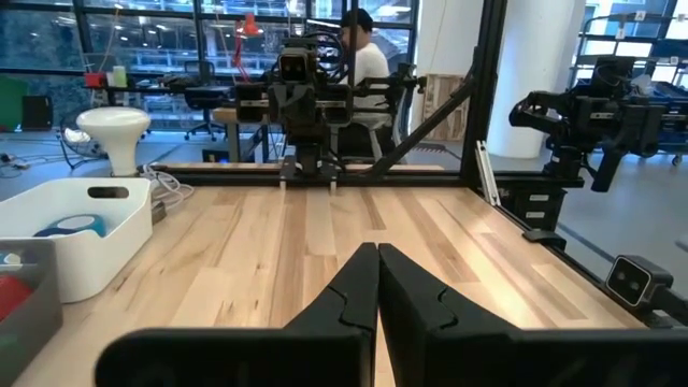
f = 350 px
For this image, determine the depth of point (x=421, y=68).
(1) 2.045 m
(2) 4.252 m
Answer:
2
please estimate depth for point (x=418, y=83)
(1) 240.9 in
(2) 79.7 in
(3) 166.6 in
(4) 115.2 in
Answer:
2
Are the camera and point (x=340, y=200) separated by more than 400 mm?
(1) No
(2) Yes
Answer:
2
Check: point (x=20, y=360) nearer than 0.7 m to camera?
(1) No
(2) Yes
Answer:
2
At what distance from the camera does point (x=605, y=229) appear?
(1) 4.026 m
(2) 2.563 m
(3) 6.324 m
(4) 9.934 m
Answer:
2
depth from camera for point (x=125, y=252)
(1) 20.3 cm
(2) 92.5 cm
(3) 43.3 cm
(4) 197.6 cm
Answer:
3
